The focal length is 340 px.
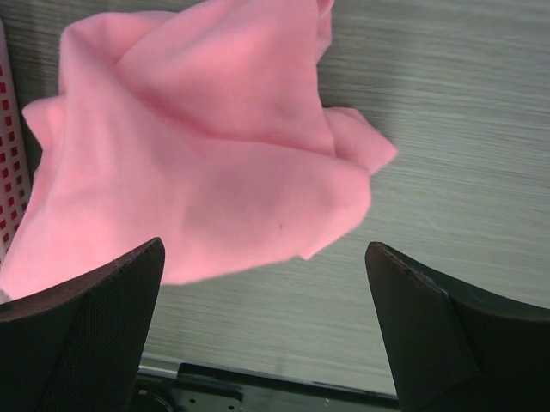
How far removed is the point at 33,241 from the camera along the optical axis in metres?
0.175

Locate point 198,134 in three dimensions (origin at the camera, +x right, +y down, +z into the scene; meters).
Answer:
(-0.043, -0.041, 0.189)

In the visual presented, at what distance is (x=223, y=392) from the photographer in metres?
0.338

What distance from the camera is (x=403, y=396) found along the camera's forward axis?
11.1 cm

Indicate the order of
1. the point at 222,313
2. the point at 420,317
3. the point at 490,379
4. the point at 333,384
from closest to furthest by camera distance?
the point at 490,379 → the point at 420,317 → the point at 222,313 → the point at 333,384

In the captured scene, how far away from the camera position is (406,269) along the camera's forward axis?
10.8cm

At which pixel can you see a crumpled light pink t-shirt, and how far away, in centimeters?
(197, 163), 18.1 centimeters

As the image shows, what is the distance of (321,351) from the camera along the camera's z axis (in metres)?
0.314

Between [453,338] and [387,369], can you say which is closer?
[453,338]

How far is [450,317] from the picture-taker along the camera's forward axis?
0.082 metres

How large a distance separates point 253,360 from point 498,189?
0.258 meters

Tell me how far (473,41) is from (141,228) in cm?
22.2

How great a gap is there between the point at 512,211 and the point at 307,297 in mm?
170

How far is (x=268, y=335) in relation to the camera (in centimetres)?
31.1

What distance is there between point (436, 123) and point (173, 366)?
1.056 feet

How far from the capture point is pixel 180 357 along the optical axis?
0.331 m

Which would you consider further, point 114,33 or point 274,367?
point 274,367

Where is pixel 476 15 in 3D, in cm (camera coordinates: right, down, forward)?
(11.8, -11.4, 19.6)
